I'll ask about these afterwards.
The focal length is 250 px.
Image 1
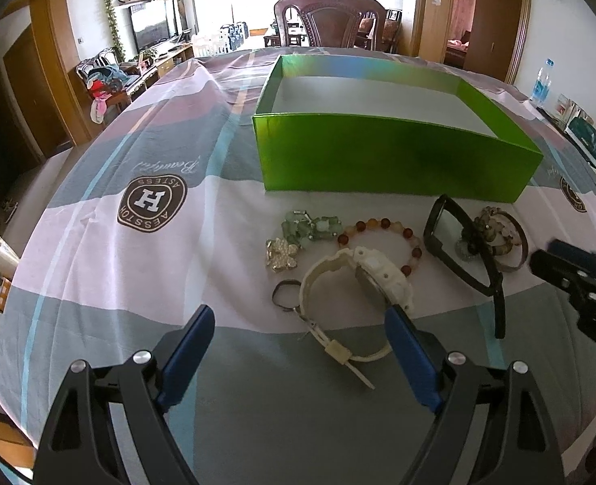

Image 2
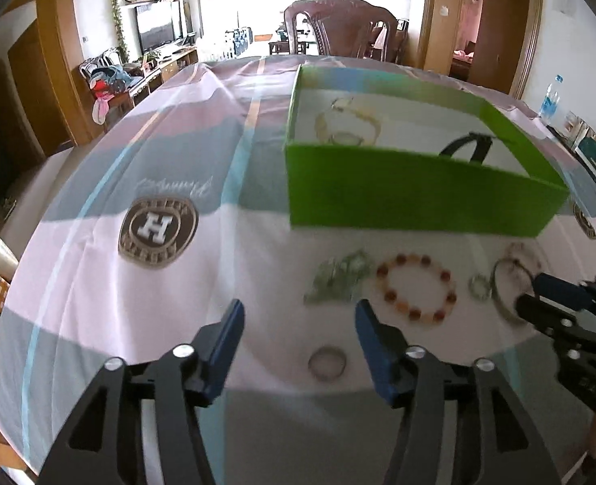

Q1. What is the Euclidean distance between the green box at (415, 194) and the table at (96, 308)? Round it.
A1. 10 inches

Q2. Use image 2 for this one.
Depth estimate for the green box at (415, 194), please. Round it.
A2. 6 inches

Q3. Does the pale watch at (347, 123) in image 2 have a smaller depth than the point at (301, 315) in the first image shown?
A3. No

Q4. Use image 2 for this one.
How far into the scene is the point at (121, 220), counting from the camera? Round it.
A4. 8 inches

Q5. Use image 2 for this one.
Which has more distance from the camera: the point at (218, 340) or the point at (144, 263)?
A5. The point at (144, 263)

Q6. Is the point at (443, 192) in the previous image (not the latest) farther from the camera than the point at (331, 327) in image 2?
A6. Yes

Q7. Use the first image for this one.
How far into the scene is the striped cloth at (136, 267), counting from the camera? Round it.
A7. 7 inches

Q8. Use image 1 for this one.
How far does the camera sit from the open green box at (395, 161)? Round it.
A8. 7 inches

